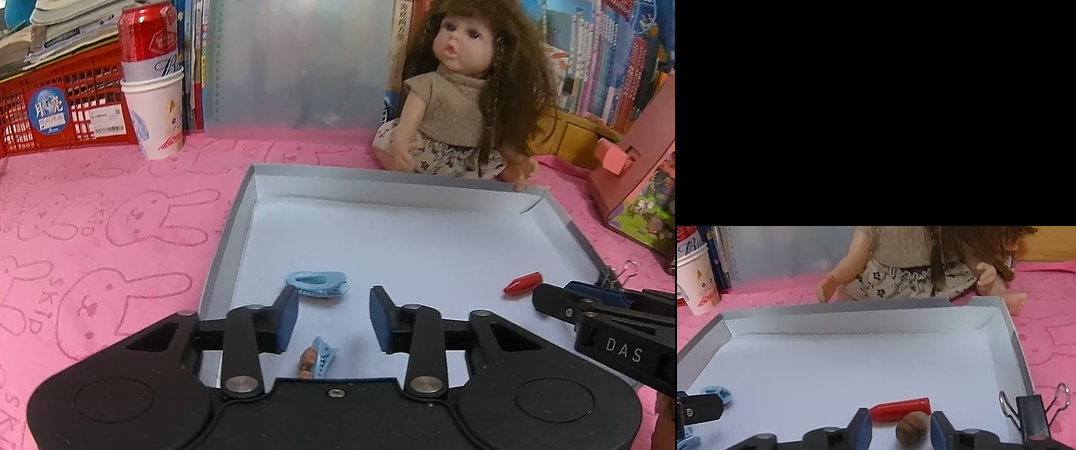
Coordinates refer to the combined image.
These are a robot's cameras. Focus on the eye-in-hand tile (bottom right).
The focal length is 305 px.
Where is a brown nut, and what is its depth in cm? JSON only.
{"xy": [912, 429], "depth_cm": 17.6}
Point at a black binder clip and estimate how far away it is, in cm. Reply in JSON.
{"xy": [1032, 412], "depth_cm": 15.0}
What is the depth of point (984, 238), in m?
0.27
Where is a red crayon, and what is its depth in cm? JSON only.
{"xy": [902, 408], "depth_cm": 19.3}
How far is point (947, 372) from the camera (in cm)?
23.2
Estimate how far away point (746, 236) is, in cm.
40.8
